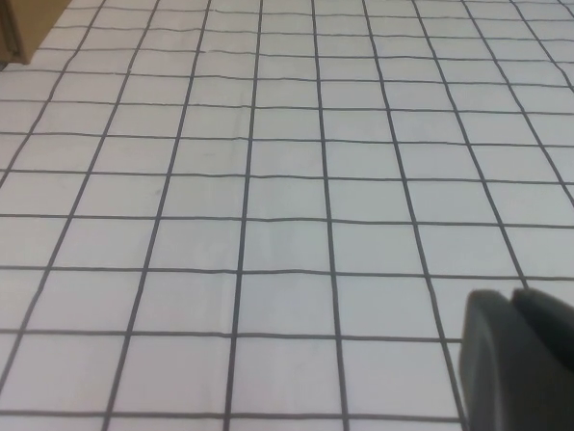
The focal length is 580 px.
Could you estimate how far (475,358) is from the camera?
0.109 m

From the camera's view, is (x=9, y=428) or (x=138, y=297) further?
(x=138, y=297)

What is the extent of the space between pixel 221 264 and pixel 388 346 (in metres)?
0.093

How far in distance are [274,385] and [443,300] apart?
93 mm

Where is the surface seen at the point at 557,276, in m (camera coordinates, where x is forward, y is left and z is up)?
(0.294, -0.135, -0.030)

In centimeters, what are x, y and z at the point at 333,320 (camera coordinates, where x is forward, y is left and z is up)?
(27.1, -2.2, -4.9)

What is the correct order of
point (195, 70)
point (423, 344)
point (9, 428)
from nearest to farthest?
point (9, 428)
point (423, 344)
point (195, 70)

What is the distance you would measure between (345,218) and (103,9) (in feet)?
1.117

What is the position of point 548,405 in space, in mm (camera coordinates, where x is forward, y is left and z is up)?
(75, -33, -24)

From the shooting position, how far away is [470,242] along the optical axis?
1.021 feet

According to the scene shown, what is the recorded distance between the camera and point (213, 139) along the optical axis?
38.0 cm

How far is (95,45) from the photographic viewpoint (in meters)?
0.474

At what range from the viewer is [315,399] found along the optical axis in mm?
240

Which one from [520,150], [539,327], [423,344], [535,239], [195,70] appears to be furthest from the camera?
[195,70]

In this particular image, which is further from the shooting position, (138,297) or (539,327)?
(138,297)

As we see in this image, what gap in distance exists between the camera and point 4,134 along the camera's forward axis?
0.379 metres

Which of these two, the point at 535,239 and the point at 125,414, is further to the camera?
the point at 535,239

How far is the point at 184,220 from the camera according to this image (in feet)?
1.053

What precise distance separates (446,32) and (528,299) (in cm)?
44.2

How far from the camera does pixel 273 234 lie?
31.3 cm

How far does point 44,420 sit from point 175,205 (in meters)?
0.135

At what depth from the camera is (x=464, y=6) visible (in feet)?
1.798

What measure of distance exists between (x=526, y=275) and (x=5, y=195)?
0.939ft
